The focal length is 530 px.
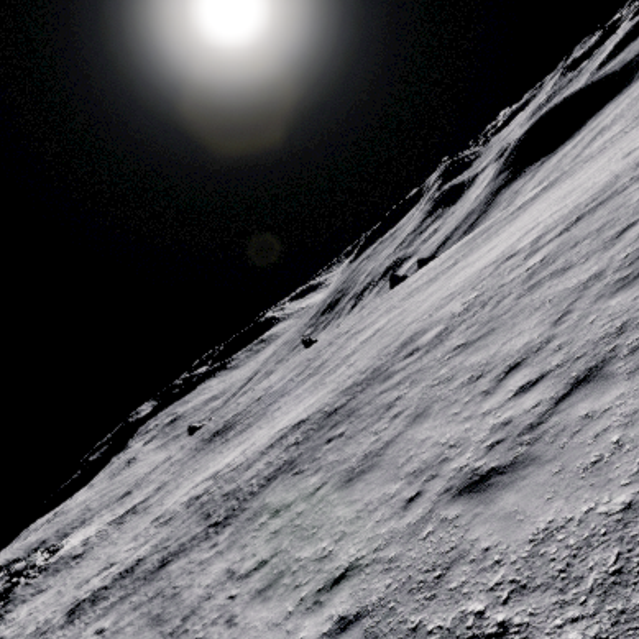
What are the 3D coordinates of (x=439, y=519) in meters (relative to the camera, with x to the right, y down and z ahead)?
(1.41, 2.42, 6.53)

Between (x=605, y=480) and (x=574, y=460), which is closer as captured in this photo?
(x=605, y=480)

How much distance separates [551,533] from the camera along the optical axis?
4.91 meters

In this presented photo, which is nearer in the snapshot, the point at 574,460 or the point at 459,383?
the point at 574,460

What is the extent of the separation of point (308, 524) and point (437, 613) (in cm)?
508

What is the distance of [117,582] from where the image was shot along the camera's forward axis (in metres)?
18.9

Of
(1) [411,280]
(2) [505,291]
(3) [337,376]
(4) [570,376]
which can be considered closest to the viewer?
(4) [570,376]

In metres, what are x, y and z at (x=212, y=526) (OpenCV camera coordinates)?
(-3.32, 6.32, 15.84)

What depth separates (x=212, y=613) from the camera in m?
9.53

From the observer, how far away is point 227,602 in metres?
9.51

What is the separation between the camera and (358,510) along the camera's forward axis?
8.73 m

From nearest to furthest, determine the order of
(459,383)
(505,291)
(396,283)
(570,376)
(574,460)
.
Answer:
(574,460)
(570,376)
(459,383)
(505,291)
(396,283)

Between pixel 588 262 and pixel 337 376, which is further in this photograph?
pixel 337 376

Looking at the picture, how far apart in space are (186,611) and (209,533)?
4757 mm

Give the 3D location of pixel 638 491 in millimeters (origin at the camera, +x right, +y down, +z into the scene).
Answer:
(2577, 1415, 4571)

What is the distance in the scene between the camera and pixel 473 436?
7825mm

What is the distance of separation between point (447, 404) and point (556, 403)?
3130 mm

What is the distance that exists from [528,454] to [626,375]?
4.50ft

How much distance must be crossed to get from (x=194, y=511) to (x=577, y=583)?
60.6 ft

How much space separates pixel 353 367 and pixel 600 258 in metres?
12.8

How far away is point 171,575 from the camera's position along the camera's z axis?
1403 cm

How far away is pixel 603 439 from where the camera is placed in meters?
5.48

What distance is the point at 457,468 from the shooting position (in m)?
7.32
